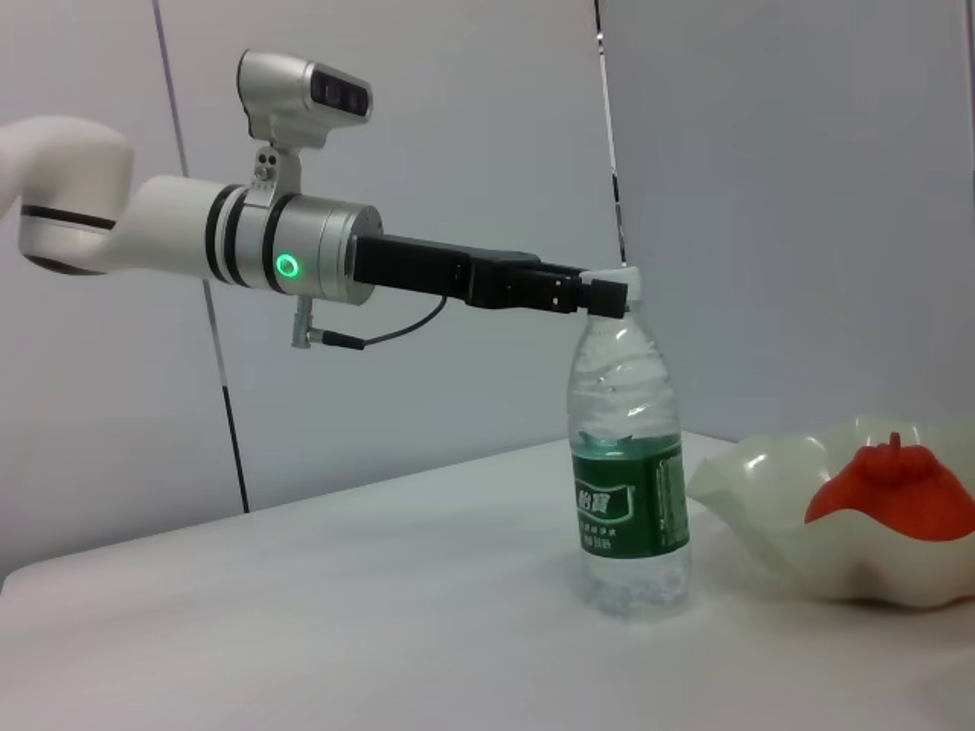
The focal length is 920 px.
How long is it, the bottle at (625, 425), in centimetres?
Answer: 18.1 centimeters
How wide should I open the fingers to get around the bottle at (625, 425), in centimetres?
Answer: 5.6 centimeters
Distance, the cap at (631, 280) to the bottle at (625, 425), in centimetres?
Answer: 7.4 centimeters
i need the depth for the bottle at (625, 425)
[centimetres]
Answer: 47.1 centimeters
